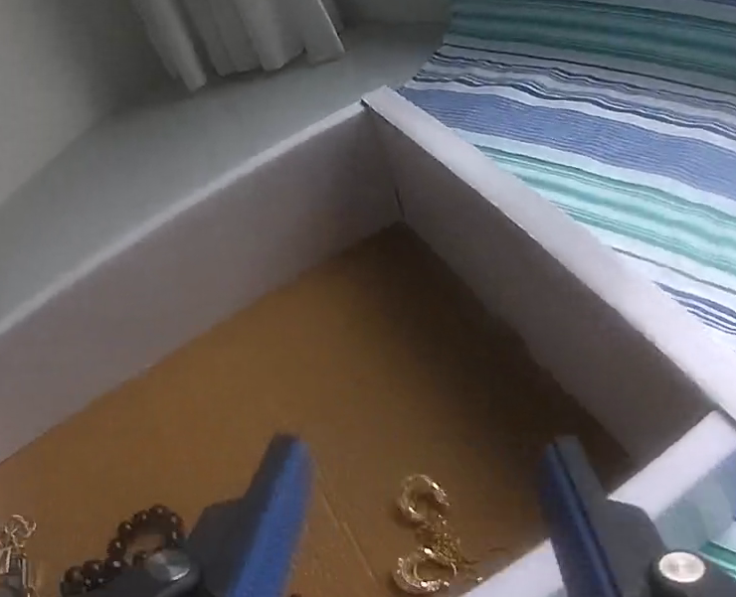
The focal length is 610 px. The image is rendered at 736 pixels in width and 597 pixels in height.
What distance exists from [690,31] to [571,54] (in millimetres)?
126

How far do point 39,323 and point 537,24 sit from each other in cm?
53.7

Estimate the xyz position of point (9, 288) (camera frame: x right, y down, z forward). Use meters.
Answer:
(-0.408, -0.007, 0.610)

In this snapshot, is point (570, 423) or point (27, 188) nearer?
point (570, 423)

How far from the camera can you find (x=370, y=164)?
0.406 meters

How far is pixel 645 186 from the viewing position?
15.26 inches

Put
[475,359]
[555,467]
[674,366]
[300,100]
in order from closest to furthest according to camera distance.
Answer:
[555,467] < [674,366] < [475,359] < [300,100]

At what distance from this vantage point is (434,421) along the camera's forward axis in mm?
313

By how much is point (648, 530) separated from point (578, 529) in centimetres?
1.1

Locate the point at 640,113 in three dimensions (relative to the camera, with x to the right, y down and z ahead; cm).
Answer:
(22.0, -15.1, 44.8)

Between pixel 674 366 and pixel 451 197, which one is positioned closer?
pixel 674 366

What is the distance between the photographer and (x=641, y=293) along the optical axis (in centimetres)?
21.0

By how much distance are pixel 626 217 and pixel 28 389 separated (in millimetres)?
432

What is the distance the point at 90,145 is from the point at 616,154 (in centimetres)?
73.6

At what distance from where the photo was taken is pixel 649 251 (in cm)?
34.7

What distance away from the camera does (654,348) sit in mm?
196

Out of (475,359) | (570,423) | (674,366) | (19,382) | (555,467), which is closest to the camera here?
(555,467)

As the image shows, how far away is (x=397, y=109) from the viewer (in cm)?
36.2

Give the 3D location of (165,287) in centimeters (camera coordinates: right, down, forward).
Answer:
(-13.8, -0.7, 40.2)

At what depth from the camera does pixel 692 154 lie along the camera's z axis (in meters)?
0.395

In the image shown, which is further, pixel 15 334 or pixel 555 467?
pixel 15 334

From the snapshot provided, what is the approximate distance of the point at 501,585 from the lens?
160mm

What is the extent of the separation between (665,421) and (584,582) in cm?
15.6
